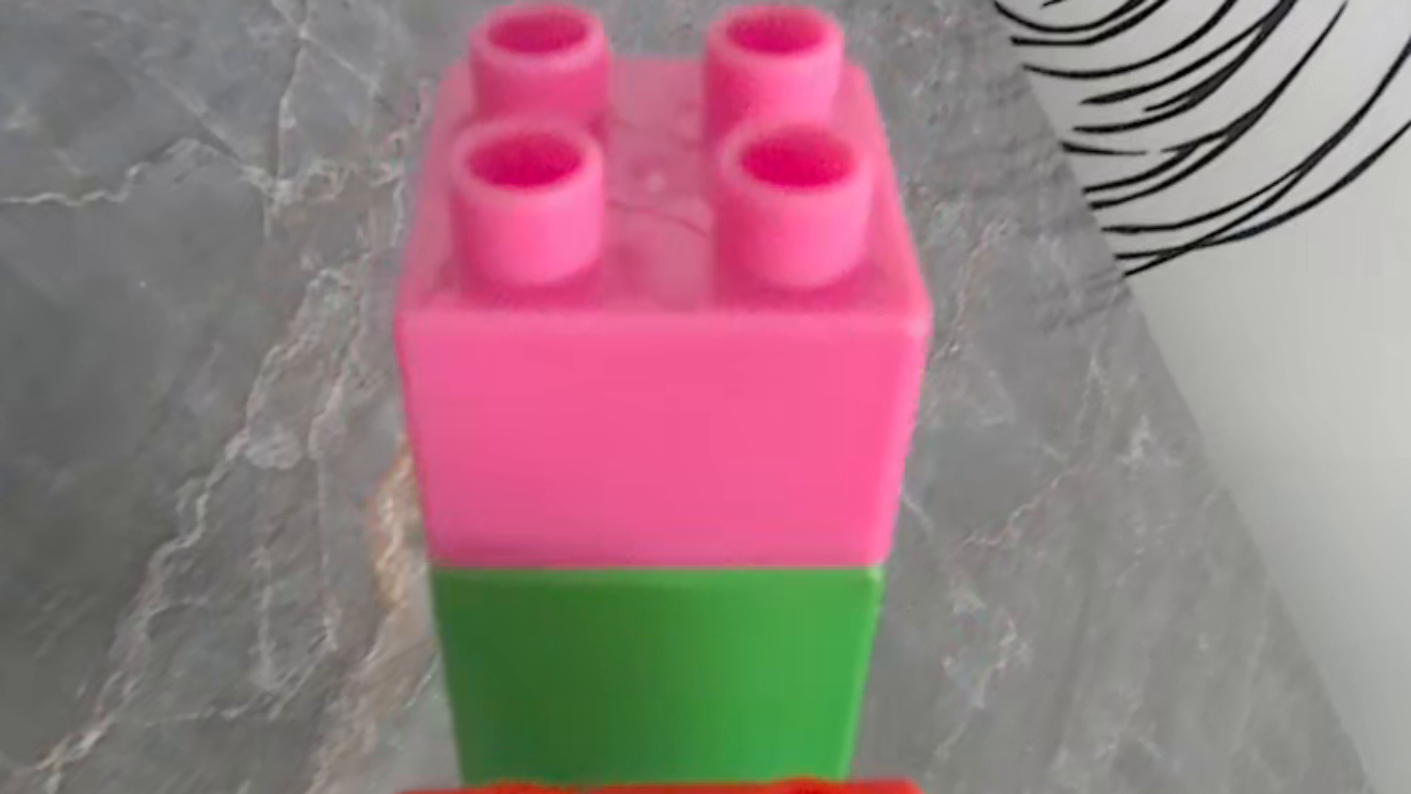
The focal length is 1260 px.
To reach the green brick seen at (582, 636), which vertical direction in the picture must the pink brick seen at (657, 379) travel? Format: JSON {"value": "down"}
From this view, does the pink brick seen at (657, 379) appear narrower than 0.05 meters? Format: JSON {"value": true}
